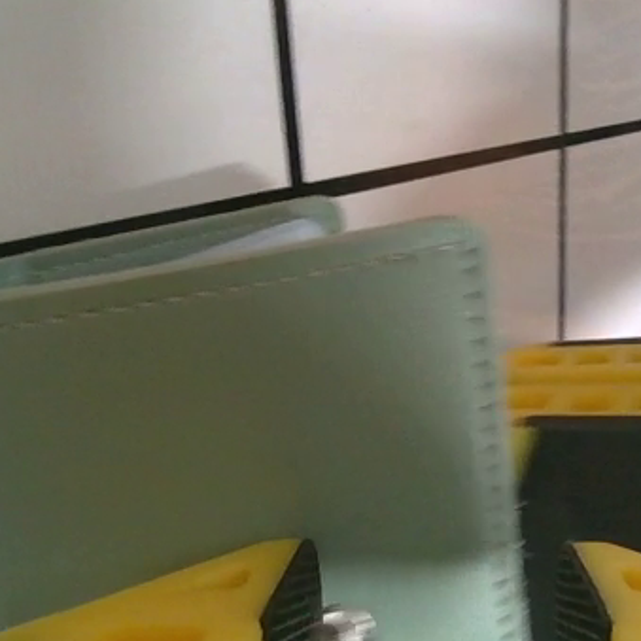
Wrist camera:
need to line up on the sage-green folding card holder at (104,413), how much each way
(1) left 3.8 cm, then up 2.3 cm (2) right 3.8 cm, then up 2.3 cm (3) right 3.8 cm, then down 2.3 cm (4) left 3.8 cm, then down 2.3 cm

1

